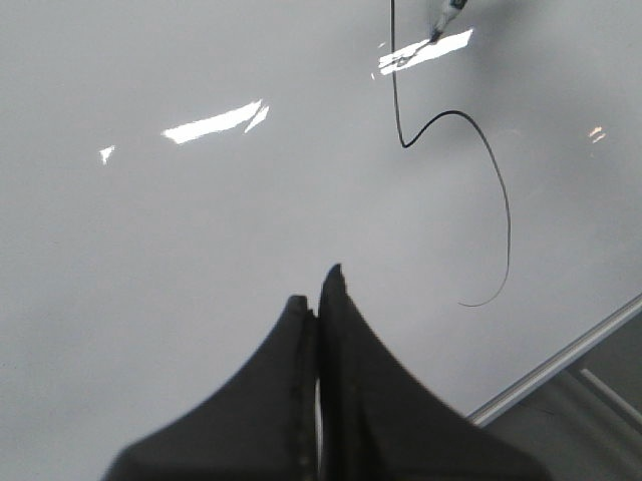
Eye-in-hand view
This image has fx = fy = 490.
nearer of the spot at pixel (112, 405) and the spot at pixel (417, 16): spot at pixel (112, 405)
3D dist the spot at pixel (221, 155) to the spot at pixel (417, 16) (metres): 0.187
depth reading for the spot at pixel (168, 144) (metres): 0.314
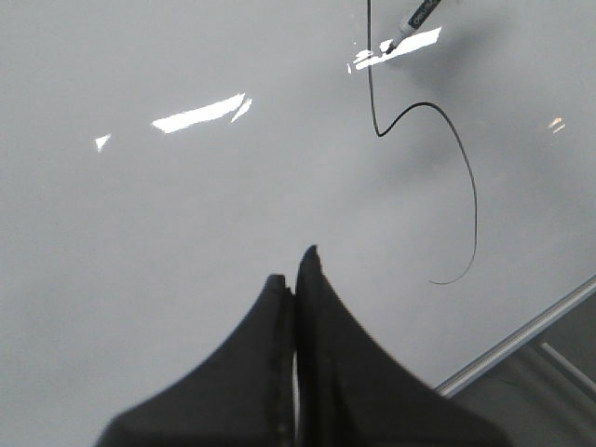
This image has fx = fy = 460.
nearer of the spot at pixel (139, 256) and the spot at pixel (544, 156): spot at pixel (139, 256)
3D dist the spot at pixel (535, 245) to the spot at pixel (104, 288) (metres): 0.399
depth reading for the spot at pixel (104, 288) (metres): 0.304
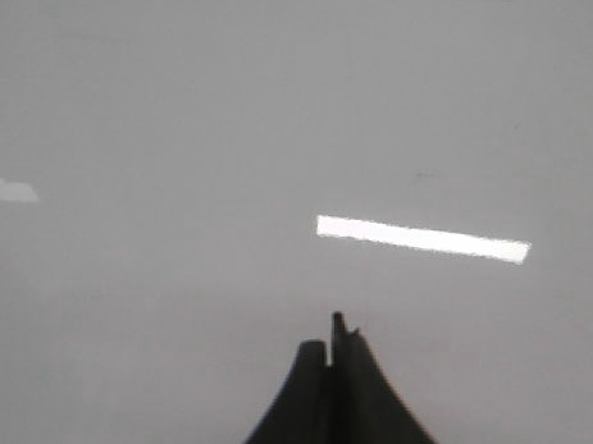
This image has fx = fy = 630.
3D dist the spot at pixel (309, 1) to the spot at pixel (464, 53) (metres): 0.087
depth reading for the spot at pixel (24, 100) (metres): 0.355
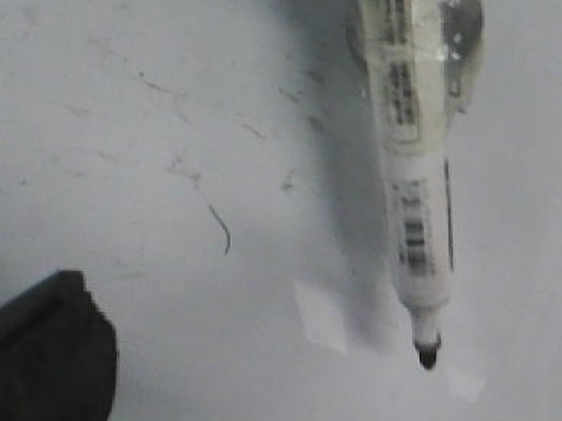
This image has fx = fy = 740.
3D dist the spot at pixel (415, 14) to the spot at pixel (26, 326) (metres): 0.088
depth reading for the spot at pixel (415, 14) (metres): 0.136
